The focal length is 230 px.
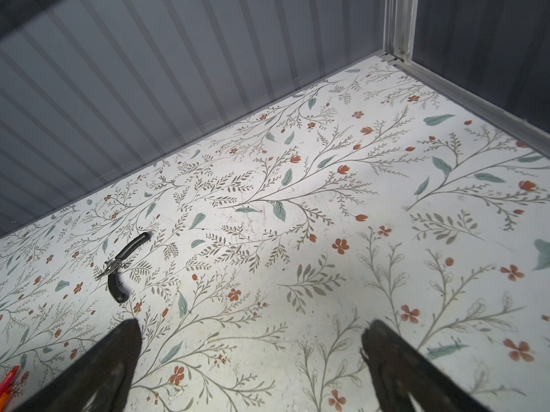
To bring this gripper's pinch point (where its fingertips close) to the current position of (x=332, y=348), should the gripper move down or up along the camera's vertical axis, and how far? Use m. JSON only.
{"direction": "down", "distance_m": 0.066}

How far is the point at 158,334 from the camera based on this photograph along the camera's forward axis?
25.8 centimetres

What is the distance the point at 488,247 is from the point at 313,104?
0.311m

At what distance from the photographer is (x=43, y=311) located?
333 mm

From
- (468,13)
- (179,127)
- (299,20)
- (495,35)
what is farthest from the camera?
(179,127)

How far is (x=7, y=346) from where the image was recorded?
314 millimetres

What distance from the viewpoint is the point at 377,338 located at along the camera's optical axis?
0.300 ft

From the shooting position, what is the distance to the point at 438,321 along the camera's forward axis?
19.8cm

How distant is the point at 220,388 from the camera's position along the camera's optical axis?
0.694ft

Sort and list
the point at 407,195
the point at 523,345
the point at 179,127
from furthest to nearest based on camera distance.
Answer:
the point at 179,127 → the point at 407,195 → the point at 523,345

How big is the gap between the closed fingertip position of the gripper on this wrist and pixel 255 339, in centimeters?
15.1

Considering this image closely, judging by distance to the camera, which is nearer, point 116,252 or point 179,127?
point 116,252

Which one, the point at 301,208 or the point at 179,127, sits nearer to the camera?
the point at 301,208

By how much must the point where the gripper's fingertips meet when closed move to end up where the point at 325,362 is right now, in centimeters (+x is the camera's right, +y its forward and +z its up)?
(5.2, 10.7, -7.5)

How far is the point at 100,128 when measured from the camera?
1.485ft

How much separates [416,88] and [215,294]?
0.392 metres

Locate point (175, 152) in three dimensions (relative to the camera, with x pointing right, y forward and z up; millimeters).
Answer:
(-219, 483, 110)

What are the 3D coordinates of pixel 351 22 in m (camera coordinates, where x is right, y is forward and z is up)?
(0.140, 0.443, 0.323)

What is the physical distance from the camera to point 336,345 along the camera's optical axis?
0.679 feet

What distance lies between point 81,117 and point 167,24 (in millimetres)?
251

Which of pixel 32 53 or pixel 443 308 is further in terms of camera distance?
pixel 32 53

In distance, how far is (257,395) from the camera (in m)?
0.201

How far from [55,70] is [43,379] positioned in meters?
0.454

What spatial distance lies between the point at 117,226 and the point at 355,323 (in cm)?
40.8

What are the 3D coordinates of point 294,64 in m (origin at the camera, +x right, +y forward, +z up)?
(0.037, 0.467, 0.268)

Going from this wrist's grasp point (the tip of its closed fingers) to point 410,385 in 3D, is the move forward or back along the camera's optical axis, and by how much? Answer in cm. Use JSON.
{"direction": "back", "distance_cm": 2.0}

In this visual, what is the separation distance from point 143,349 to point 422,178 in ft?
1.188
